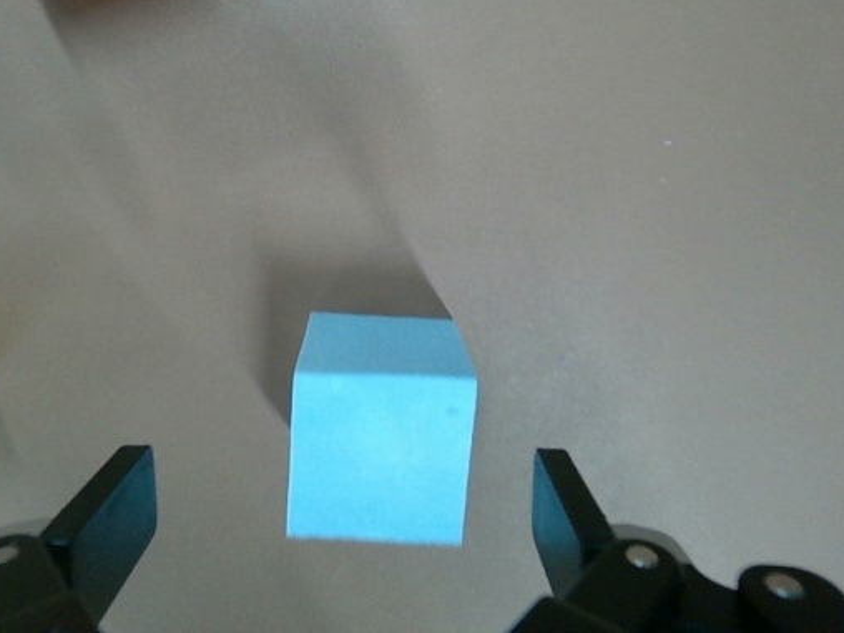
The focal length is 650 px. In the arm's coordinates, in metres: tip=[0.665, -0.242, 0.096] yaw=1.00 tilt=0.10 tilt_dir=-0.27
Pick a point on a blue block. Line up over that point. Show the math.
Blue block: at (382, 427)
Where the gripper would land: (347, 406)
Gap right in the image ≈ 0.011 m
Gap up in the image ≈ -0.008 m
Image right, in the arm's axes = (cos(yaw), sin(yaw)) = (cos(1.00), sin(1.00)) = (0.540, 0.841)
Image up, in the arm's axes = (-sin(yaw), cos(yaw)) = (-0.841, 0.540)
Move = gap right × image right + gap up × image up = 0.011 × (0.540, 0.841) + (-0.008) × (-0.841, 0.540) = (0.013, 0.005) m
Goal = tip + move = (0.665, -0.242) + (0.013, 0.005) = (0.678, -0.237) m
Length of the move = √(0.013² + 0.005²) = 0.014 m
Lined up already (within 0.02 m)? 0.014 < 0.02, so yes
